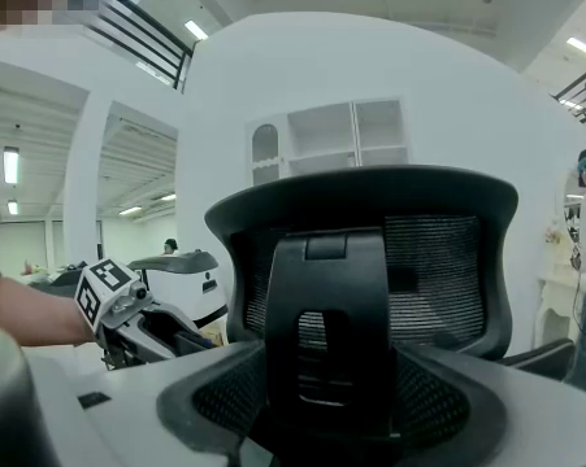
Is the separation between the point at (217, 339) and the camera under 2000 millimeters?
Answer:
yes
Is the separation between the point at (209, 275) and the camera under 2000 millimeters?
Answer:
yes
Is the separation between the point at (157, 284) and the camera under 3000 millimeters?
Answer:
yes
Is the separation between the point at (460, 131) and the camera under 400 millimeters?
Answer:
no
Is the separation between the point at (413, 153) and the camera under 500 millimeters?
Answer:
no
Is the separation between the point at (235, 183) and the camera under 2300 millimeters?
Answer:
yes
